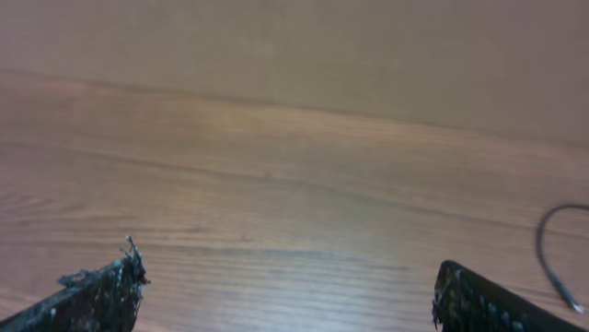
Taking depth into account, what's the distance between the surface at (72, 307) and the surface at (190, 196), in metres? ~0.378m.
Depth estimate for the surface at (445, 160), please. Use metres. ~0.460m.
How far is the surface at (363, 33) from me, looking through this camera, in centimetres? ~41.5cm.
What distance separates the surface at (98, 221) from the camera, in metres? ~0.409m.
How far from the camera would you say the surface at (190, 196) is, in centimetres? ~42.9cm.
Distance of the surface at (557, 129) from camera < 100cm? Yes.
